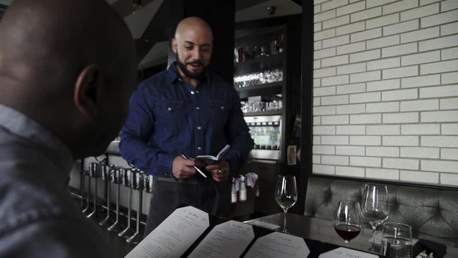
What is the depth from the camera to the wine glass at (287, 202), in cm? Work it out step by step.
Edges: (286, 175), (286, 232)
Real span across the view ≈ 26.9 cm
Span in the image = 232 - 175 = 57 px
Focal length ≈ 330 px
Depth = focal length × real span / span in the image = 330 × 26.9 / 57 = 155.7 cm
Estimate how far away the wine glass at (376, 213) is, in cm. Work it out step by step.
Edges: (374, 183), (374, 251)
Real span across the view ≈ 27.3 cm
Span in the image = 251 - 183 = 68 px
Depth = focal length × real span / span in the image = 330 × 27.3 / 68 = 132.5 cm
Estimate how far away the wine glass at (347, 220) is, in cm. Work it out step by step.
Edges: (345, 199), (347, 245)
Real span across the view ≈ 16.5 cm
Span in the image = √((347 - 345)² + (245 - 199)²) = 46 px
Depth = focal length × real span / span in the image = 330 × 16.5 / 46 = 118.4 cm
